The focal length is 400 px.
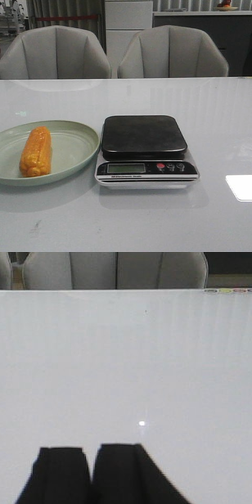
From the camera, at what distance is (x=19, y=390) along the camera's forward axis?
0.498m

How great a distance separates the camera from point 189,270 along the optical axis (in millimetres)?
1030

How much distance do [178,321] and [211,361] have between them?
0.154m

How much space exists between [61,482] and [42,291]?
80.3 cm

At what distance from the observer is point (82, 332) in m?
0.663

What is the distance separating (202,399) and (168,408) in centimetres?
4.7

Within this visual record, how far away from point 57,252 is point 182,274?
0.344 m

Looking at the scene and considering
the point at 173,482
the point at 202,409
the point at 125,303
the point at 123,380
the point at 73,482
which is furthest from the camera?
the point at 125,303

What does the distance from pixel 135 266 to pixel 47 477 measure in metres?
1.083

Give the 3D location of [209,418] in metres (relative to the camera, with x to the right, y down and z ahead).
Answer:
(0.090, 0.044, 0.459)

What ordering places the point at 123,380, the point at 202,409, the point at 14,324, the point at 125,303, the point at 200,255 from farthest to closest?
the point at 200,255, the point at 125,303, the point at 14,324, the point at 123,380, the point at 202,409

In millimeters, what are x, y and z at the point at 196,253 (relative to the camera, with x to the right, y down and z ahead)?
(173, -309, 1017)

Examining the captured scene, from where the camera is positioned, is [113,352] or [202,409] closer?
[202,409]

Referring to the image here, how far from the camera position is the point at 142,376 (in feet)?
1.761

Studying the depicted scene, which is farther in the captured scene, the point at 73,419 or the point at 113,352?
the point at 113,352

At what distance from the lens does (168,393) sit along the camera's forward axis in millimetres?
503

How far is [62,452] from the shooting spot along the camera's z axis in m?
0.117

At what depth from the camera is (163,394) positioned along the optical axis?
0.499 m

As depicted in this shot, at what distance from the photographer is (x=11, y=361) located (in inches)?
22.44

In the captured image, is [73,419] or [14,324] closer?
[73,419]

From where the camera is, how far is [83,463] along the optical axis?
117 millimetres

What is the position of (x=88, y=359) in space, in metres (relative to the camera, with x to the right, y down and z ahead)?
(-0.053, -0.026, 0.577)
